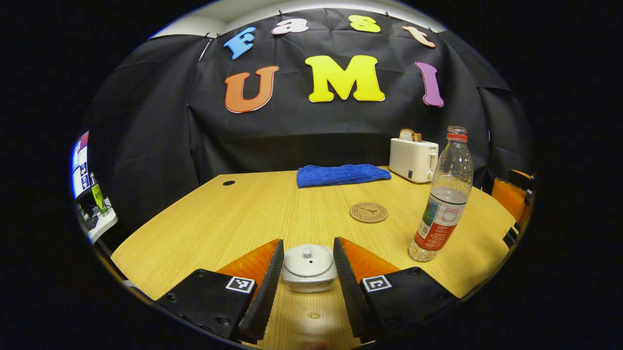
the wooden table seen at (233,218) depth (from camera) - 327 millimetres
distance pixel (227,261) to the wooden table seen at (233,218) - 149 millimetres
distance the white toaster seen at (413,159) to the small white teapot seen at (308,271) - 500 millimetres
